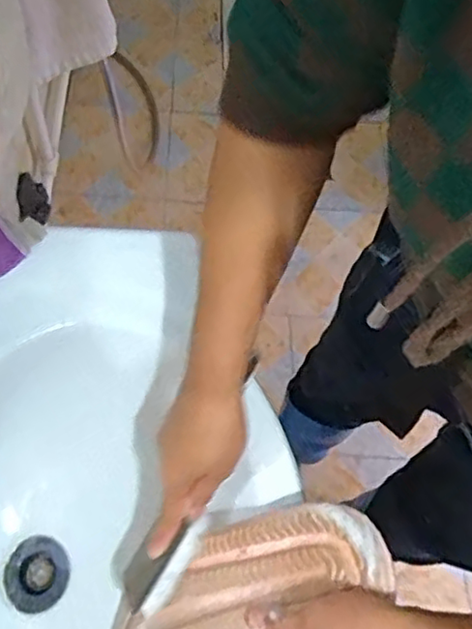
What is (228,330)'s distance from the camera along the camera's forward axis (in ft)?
1.45

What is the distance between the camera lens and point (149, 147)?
61.86 inches

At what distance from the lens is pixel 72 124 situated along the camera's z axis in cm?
150.6

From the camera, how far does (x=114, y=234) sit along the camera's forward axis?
1.990 feet

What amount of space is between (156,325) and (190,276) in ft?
0.20

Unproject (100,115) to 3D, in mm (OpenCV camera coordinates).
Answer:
(-350, -511, 1463)

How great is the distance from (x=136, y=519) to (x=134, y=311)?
7.72 inches

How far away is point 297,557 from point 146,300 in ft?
0.82

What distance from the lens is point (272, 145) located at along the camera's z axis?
1.291 feet

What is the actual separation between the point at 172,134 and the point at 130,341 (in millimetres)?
1163

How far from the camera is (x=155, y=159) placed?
1.57 meters

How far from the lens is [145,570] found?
21.49 inches

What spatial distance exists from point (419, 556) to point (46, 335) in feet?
2.26

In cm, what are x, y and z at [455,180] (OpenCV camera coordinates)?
(8.8, -5.6, 25.2)

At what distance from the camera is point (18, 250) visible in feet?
1.89

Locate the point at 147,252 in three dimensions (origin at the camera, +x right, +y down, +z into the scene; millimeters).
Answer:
(-91, -66, 607)

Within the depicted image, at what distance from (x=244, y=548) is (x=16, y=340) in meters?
0.26

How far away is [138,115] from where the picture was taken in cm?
152.9
